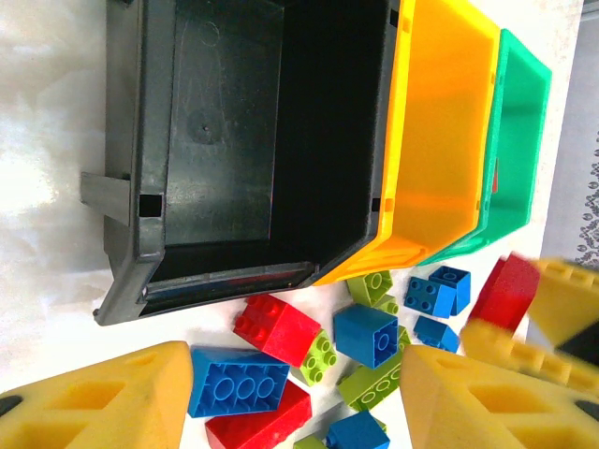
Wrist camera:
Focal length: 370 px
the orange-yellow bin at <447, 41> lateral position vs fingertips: right: 4.2 inches
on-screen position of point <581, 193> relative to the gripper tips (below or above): above
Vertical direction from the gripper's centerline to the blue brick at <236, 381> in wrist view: down
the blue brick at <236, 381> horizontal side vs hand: left
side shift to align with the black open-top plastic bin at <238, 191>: left: 1.4 inches
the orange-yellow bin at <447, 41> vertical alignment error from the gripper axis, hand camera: up: 3.0 inches
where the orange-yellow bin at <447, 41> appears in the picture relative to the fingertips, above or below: above
